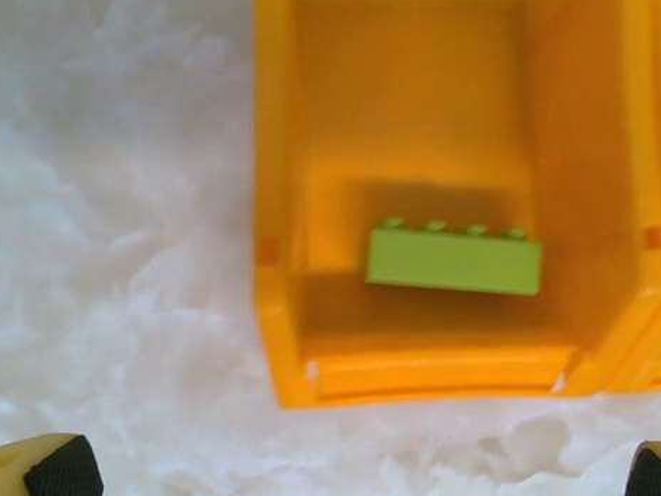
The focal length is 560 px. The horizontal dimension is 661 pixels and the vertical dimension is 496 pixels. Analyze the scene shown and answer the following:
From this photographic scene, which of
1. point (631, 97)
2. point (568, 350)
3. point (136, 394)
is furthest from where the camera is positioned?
point (136, 394)

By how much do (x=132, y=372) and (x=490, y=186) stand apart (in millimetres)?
170

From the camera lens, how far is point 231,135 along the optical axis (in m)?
0.240

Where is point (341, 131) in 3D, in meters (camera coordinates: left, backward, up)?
(-0.005, -0.240, 0.050)

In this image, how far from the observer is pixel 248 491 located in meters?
0.231

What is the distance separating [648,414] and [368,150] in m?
0.168

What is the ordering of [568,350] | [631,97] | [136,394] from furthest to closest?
[136,394] → [568,350] → [631,97]

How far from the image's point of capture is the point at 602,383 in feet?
0.645

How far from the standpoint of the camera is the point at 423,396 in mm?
199

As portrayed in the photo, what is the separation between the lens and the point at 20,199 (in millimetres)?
238

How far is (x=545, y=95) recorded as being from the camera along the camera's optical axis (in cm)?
21.7

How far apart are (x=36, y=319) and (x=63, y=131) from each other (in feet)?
0.261

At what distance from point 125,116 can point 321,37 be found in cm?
9.0

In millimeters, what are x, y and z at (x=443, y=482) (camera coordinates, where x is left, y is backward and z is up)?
(-48, -232, -100)

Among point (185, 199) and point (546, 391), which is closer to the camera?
point (546, 391)

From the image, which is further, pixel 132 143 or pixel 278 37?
pixel 132 143

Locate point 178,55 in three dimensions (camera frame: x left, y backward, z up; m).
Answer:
(0.065, -0.242, 0.082)

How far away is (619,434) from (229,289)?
179mm

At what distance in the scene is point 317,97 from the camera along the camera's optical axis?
0.241 metres

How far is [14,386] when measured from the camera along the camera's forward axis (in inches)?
9.17

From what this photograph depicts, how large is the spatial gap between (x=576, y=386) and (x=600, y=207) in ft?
0.223

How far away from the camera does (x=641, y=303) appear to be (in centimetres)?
15.8
